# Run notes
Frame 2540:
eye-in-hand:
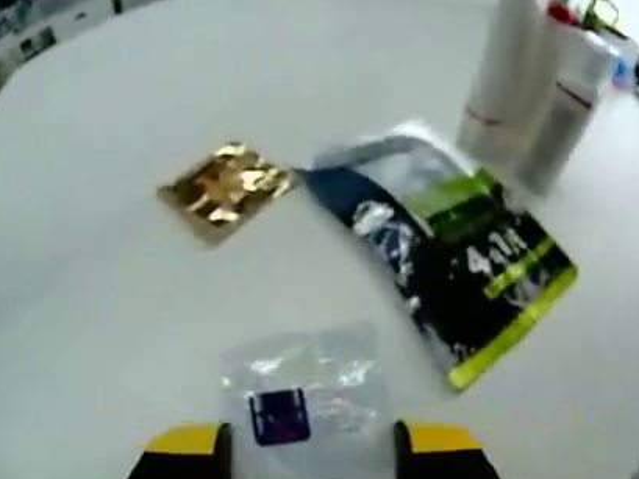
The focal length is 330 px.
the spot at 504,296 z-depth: 15.0 cm.
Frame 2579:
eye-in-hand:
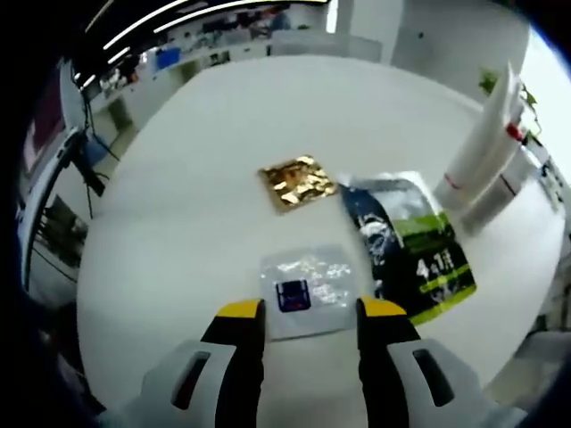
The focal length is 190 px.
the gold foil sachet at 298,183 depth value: 18.8 cm.
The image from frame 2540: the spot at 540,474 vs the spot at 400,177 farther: The spot at 400,177.
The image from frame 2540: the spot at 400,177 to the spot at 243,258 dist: 10.5 cm.
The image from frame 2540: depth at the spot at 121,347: 13.0 cm.
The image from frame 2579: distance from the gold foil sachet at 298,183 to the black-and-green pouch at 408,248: 12.2 cm.
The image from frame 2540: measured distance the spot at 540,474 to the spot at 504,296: 9.3 cm.
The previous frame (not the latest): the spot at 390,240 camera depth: 16.5 cm.
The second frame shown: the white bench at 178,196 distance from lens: 17.9 cm.
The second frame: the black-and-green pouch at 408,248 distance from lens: 14.8 cm.
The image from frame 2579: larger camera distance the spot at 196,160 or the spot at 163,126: The spot at 163,126.
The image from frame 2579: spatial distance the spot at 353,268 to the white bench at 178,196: 19.5 cm.
